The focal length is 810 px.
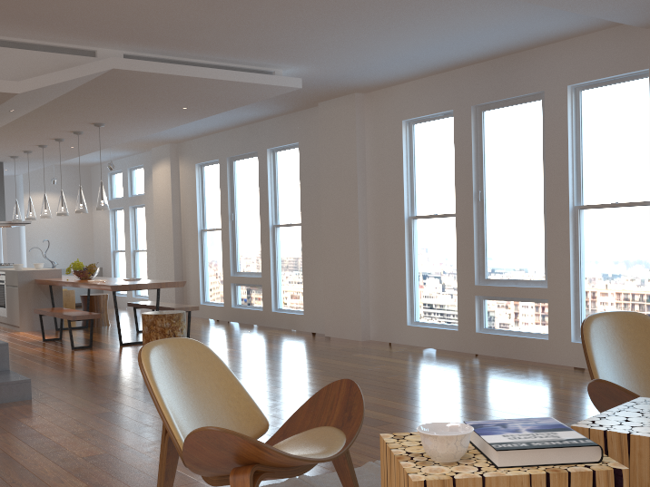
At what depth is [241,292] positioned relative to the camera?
37.2ft

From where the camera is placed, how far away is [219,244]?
11.8 metres

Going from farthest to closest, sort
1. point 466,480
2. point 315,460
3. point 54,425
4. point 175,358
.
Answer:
point 54,425 → point 175,358 → point 315,460 → point 466,480

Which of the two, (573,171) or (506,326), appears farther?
(506,326)

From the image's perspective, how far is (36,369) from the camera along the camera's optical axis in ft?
24.3

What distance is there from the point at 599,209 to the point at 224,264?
245 inches

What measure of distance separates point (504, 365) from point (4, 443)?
13.3 feet

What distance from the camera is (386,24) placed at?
6.07 m

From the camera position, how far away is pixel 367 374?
6.62 m

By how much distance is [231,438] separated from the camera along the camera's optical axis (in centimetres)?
251

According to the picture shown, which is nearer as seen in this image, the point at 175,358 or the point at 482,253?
the point at 175,358

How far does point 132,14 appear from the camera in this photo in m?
5.61

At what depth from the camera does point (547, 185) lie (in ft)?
22.5

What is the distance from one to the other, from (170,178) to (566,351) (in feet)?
25.1

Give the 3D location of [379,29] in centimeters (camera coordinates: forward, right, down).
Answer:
(619, 42, -163)

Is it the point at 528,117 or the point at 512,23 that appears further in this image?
the point at 528,117

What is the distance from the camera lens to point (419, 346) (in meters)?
8.20

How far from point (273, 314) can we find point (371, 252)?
222 centimetres

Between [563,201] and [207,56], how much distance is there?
3239 millimetres

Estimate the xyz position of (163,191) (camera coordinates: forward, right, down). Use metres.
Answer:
(12.86, -2.57, -0.82)

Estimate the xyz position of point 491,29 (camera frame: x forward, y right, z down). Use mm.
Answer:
(6294, 1286, -1652)

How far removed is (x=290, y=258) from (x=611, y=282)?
4698 millimetres

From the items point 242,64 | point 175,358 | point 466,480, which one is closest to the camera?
point 466,480
